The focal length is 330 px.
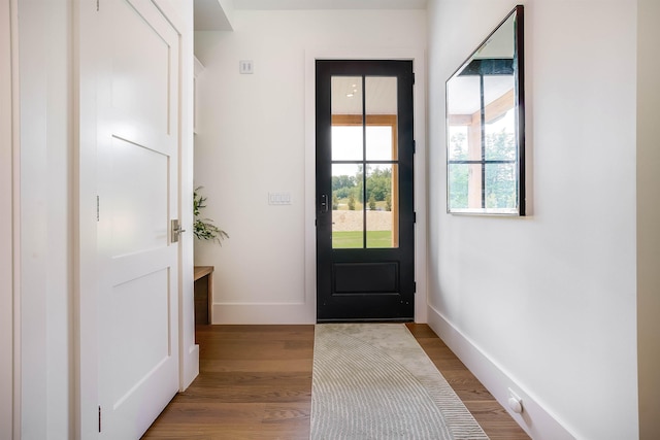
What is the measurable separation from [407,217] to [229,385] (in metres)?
1.83

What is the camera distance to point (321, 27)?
2766mm

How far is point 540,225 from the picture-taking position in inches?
51.2

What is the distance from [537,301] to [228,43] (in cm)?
285

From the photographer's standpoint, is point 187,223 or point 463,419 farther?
point 187,223

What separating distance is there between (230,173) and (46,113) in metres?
1.88

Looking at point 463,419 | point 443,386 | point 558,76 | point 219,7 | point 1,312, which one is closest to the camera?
point 1,312

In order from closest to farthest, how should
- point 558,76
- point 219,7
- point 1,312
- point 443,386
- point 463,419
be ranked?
1. point 1,312
2. point 558,76
3. point 463,419
4. point 443,386
5. point 219,7

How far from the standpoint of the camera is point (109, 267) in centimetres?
116

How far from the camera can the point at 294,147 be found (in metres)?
2.78

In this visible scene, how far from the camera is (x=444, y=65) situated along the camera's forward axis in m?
2.34

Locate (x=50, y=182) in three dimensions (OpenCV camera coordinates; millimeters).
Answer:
(-770, -102, 905)

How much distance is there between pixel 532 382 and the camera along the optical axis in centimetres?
135

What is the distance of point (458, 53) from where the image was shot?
210 centimetres

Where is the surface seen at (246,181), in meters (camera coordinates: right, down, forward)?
(-0.70, -0.32, 2.77)

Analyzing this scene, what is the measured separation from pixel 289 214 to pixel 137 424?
176 centimetres

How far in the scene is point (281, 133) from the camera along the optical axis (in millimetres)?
2771

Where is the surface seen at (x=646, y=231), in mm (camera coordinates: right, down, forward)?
(853, 31, 889)

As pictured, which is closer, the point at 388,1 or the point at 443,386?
the point at 443,386

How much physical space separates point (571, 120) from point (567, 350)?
0.81m

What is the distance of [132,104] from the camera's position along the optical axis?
4.28ft

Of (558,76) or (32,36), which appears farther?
(558,76)

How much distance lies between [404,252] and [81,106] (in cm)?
236
